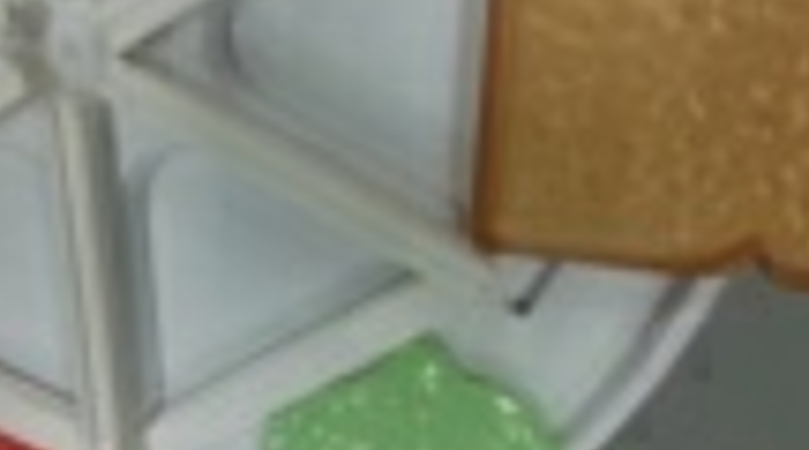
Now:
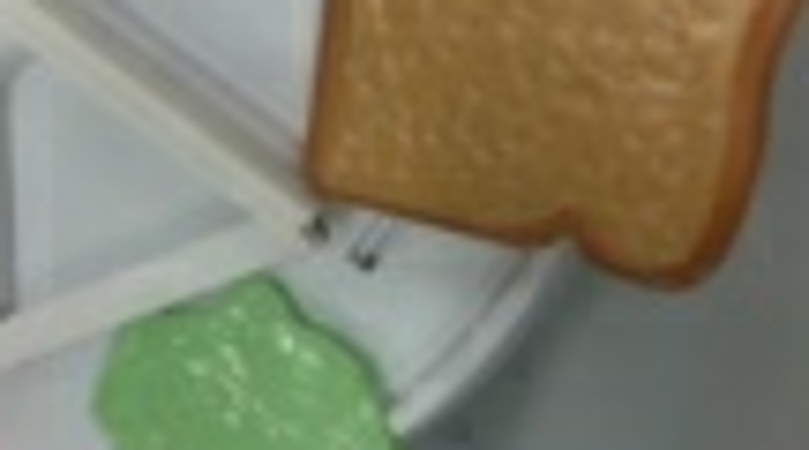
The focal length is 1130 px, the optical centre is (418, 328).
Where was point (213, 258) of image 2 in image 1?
[377, 326]
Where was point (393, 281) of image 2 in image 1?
[549, 320]
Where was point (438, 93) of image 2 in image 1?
[610, 138]
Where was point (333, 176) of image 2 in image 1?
[508, 228]
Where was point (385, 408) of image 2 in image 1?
[556, 447]
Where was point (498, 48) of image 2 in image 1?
[670, 89]
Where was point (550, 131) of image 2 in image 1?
[728, 159]
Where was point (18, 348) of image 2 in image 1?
[180, 445]
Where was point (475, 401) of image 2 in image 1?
hidden
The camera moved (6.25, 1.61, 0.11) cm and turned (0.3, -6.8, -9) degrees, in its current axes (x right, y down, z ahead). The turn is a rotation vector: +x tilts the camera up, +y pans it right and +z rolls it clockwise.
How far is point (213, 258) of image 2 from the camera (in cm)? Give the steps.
In image 1: (377, 326)
Lens distortion: small
Corrected for the turn = (377, 326) rotated by (-0.3, 6.8, 9) degrees = (511, 336)
Disparity in x = 511 − 213 = 298 px
Pixels from centre = 511 − 418 = 93 px
Depth = (focal length × move right − pixels from centre × move ahead) / disparity = (1130 × 6.25 − 93 × 0.11) / 298 = (7062.5 − 10.23) / 298 = 7052.27 / 298 = 23.7 cm
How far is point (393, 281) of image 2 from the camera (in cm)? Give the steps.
In image 1: (549, 320)
Lens distortion: small
Corrected for the turn = (549, 320) rotated by (-0.3, 6.8, 9) degrees = (686, 357)
Disparity in x = 686 − 393 = 293 px
Pixels from centre = 686 − 418 = 268 px
Depth = (focal length × move right − pixels from centre × move ahead) / disparity = (1130 × 6.25 − 268 × 0.11) / 293 = (7062.5 − 29.48) / 293 = 7033.02 / 293 = 24.0 cm
